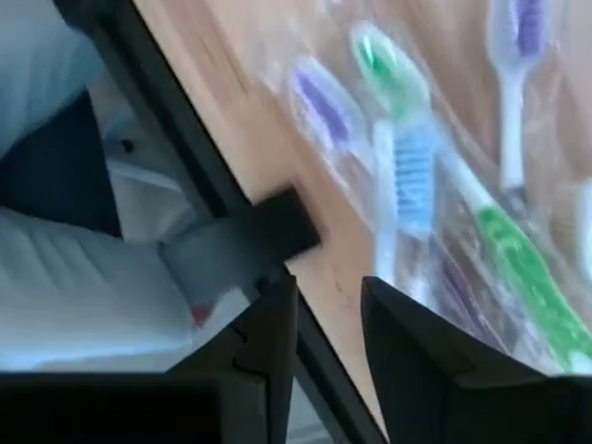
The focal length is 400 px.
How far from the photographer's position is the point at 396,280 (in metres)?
0.135

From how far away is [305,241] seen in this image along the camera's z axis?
0.141 meters

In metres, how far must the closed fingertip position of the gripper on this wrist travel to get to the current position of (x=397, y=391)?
0.036

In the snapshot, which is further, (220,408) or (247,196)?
(247,196)

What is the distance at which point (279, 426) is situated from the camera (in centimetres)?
7.4

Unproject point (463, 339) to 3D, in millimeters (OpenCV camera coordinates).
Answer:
(29, 20, 69)

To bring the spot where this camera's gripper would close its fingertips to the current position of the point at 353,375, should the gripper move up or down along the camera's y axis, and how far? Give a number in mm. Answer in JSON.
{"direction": "down", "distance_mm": 41}

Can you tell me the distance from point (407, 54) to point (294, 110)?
39 mm

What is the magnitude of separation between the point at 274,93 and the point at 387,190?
0.160 ft

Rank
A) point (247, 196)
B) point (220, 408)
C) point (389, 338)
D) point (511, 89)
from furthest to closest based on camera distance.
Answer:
point (247, 196)
point (511, 89)
point (389, 338)
point (220, 408)

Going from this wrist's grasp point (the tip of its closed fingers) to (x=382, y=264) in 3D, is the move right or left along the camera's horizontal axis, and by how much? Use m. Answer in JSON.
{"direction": "right", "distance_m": 0.020}

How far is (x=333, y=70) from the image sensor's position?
126 mm

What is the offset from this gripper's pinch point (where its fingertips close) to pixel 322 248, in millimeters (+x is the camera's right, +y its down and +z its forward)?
(1, -9, 34)

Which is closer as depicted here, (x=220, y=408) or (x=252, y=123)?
(x=220, y=408)

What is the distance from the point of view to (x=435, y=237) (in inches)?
5.01

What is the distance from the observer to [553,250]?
12.5 cm

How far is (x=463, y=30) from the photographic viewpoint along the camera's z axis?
118 millimetres

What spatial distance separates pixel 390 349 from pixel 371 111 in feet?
0.250

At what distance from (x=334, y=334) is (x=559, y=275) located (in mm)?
77

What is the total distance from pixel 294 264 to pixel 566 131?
0.096 m

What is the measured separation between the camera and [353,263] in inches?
5.64

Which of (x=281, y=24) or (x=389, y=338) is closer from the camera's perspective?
(x=389, y=338)

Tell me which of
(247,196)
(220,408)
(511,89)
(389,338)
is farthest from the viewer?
(247,196)

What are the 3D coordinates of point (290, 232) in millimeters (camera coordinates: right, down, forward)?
(-2, 4, 140)

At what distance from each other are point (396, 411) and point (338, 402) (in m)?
0.089

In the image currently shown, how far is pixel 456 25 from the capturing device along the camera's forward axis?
117 mm

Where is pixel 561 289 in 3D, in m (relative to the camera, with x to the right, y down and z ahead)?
(0.083, 0.021, 0.125)
